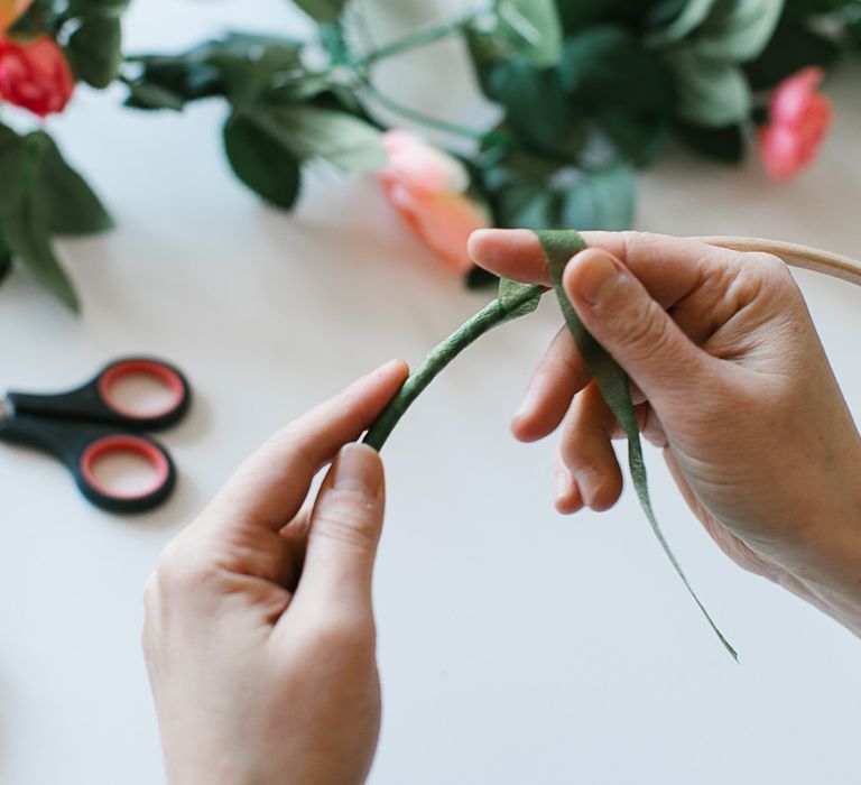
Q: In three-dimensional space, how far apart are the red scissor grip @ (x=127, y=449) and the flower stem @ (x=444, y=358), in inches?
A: I get 7.9 inches.
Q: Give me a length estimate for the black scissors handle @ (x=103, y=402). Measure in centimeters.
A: That's around 7.2 centimeters.
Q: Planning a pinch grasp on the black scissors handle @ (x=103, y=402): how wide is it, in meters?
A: 0.025 meters wide.
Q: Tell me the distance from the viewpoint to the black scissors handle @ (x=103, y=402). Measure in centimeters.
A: The depth is 70.9 centimeters.
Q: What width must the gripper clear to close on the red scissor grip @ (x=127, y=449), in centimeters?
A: I'd estimate 2.7 centimeters.
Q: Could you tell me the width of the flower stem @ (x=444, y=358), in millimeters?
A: Looks like 7 millimeters.
